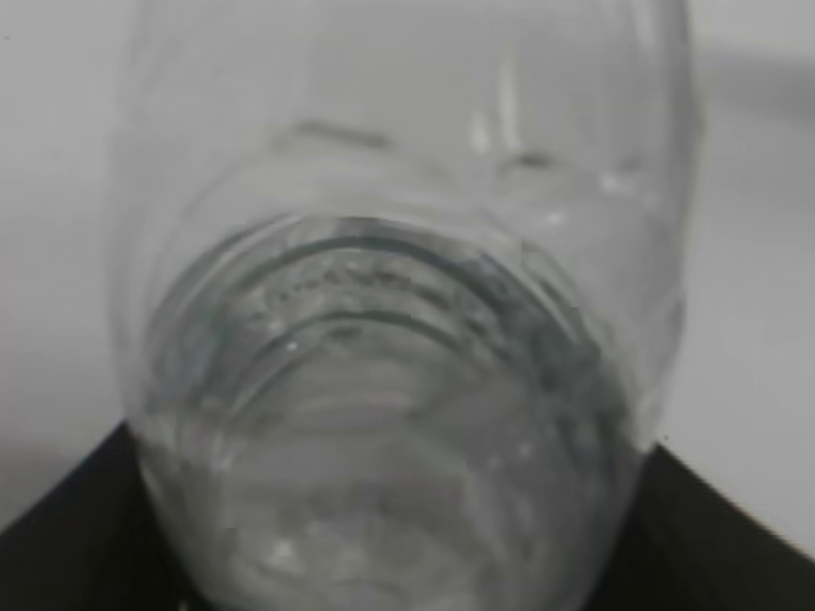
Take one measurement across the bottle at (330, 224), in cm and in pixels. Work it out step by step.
Real span ≈ 17.8 cm
Edge pixels: (113, 224), (684, 224)
Apparent span = 684 - 113 = 571 px
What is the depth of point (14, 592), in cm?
7.1
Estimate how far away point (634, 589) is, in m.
0.072
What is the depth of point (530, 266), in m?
0.247
